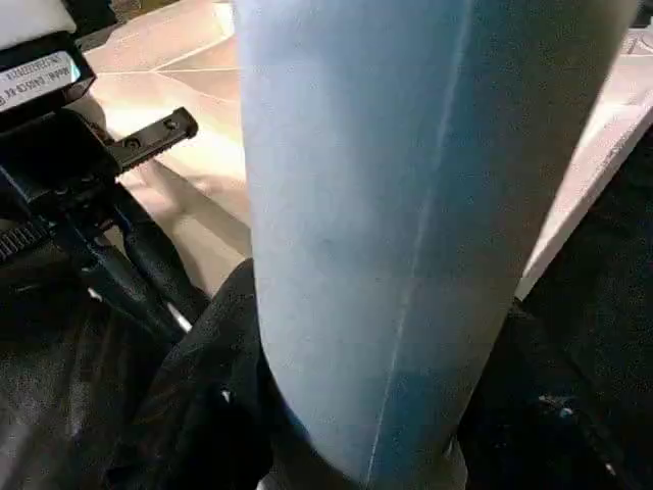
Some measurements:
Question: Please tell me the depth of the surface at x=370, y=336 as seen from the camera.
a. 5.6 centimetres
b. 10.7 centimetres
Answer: a. 5.6 centimetres

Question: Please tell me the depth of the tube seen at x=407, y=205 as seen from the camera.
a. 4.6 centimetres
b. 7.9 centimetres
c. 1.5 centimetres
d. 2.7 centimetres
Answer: a. 4.6 centimetres

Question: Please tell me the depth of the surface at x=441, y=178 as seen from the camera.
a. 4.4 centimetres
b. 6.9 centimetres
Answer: a. 4.4 centimetres

